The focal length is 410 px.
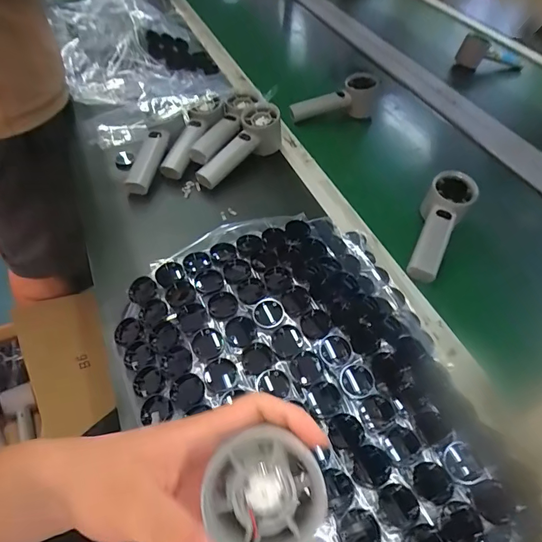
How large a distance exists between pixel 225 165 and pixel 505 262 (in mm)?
922

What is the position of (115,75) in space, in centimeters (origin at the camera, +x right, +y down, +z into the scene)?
(-31.1, -39.1, 81.9)

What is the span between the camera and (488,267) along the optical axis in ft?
3.828

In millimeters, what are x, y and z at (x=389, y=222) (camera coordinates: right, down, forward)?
(291, -118, 1002)

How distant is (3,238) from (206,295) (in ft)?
1.971

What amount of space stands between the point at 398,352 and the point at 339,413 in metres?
0.085

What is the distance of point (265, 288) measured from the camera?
0.419m

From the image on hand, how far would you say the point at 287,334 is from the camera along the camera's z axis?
1.274 ft

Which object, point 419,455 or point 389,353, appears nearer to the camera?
point 419,455

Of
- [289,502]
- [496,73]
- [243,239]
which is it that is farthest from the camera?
[496,73]

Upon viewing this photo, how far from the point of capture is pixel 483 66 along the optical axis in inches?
38.08

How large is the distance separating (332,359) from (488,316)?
1.000 m

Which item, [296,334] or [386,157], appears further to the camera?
[386,157]

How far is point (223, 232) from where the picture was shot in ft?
1.542

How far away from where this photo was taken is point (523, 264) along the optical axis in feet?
3.717

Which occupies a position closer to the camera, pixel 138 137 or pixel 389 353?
pixel 389 353

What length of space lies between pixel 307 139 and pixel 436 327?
0.453 metres

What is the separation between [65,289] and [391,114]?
0.775 m

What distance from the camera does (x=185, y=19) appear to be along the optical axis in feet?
3.438

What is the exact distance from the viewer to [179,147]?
1.944 ft

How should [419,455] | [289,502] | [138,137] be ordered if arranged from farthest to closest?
[138,137]
[419,455]
[289,502]

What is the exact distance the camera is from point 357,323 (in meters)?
0.403

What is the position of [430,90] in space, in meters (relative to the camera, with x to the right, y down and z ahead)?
(0.337, -0.383, 0.865)
